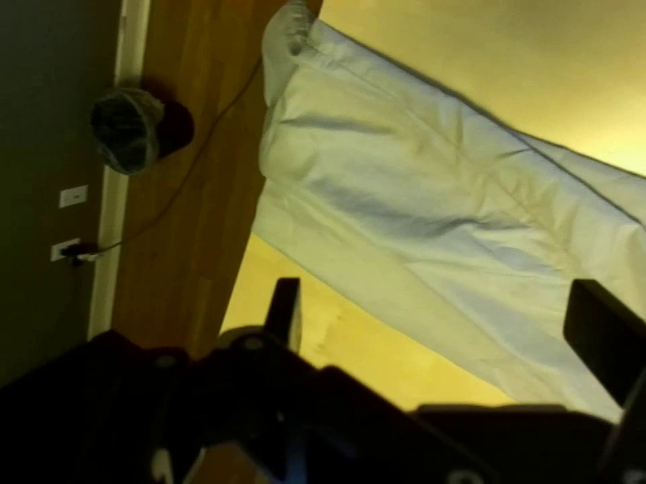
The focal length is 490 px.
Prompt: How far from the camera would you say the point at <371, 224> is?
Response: 46.0 centimeters

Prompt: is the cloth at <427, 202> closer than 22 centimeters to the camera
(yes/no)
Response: No

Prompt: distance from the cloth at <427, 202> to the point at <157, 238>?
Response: 195.8 centimeters

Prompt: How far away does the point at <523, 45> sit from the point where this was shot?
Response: 37.4 centimeters

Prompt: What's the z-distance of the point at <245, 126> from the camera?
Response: 183.0 centimeters

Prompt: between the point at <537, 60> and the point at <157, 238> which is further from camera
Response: The point at <157, 238>

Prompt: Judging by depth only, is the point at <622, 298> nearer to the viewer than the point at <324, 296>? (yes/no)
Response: Yes

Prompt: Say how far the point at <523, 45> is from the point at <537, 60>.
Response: 1.6 centimeters

